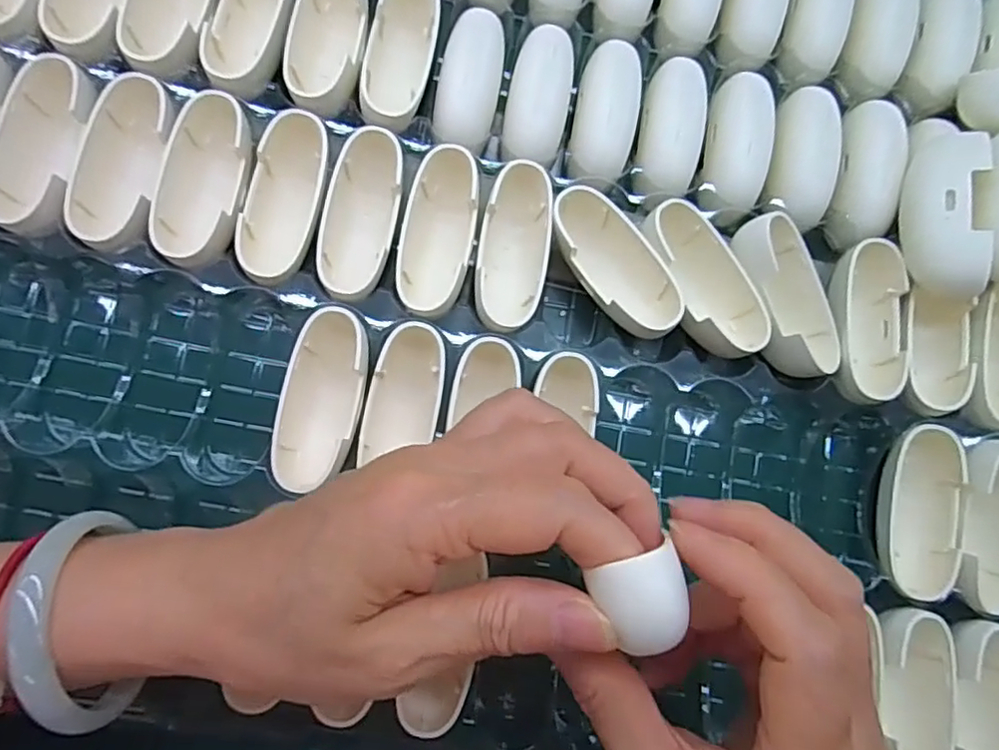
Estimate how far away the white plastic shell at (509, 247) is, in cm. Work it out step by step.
Opposite edges: (527, 160), (501, 332)
Actual size ≈ 7.3 cm
Apparent size = √((527 − 501)² + (332 − 160)²) = 174 px
Focal length ≈ 630 px
Depth = focal length × actual size / apparent size = 630 × 7.3 / 174 = 26.4 cm
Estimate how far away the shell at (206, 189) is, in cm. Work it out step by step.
Opposite edges: (226, 93), (178, 265)
Actual size ≈ 7.1 cm
Apparent size = √((226 − 178)² + (265 − 93)²) = 179 px
Depth = focal length × actual size / apparent size = 630 × 7.1 / 179 = 25.0 cm
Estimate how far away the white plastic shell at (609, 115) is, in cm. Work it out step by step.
Opposite edges: (621, 39), (594, 187)
Actual size ≈ 6.4 cm
Apparent size = √((621 − 594)² + (187 − 39)²) = 150 px
Depth = focal length × actual size / apparent size = 630 × 6.4 / 150 = 26.9 cm
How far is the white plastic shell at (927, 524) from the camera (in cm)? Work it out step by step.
Opposite edges: (927, 423), (914, 601)
Actual size ≈ 7.4 cm
Apparent size = √((927 − 914)² + (601 − 423)²) = 178 px
Depth = focal length × actual size / apparent size = 630 × 7.4 / 178 = 26.2 cm
